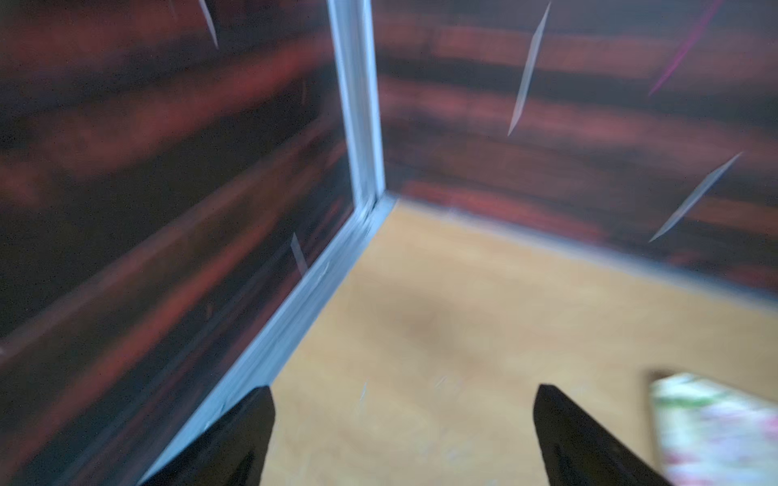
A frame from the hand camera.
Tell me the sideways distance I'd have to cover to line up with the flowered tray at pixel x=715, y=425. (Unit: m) right by 0.313
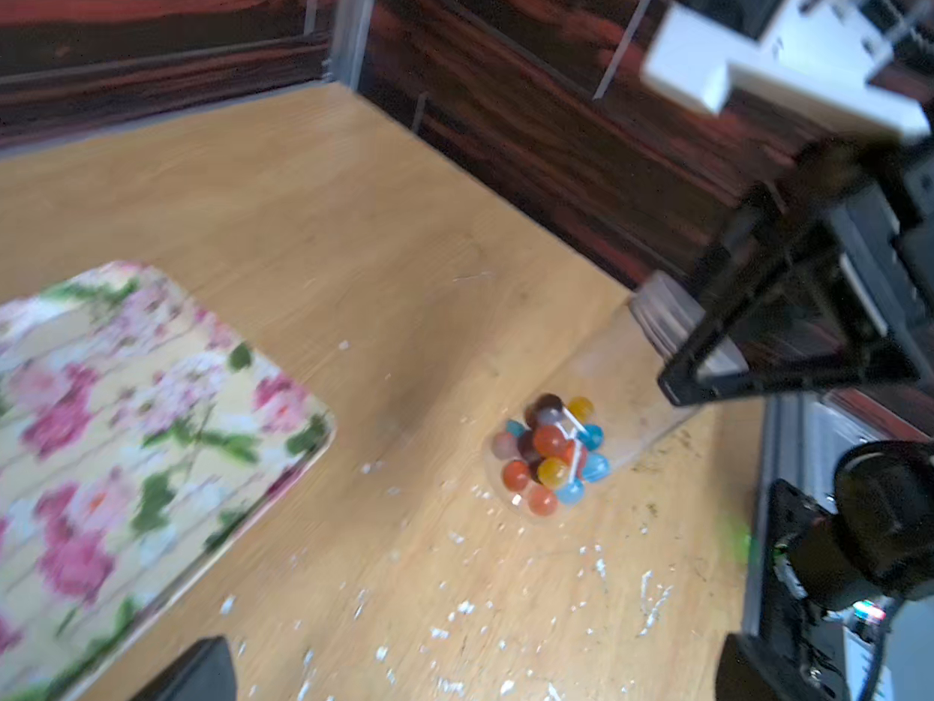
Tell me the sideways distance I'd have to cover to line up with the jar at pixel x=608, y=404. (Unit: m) right by 0.065
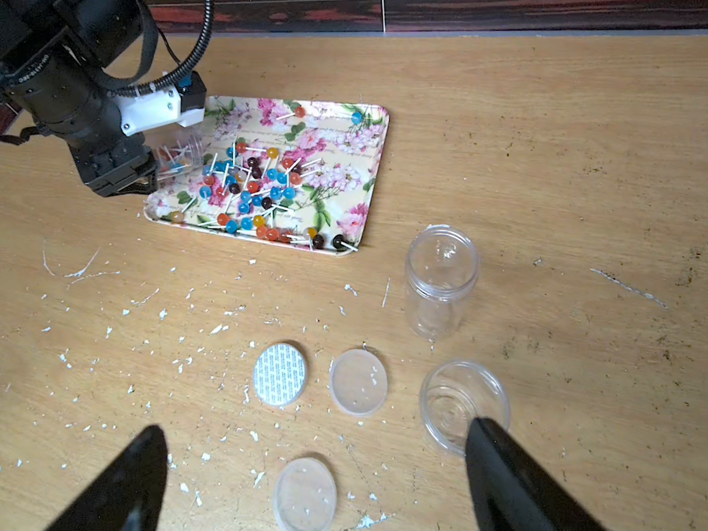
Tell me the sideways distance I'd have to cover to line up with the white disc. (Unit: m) left by 0.030
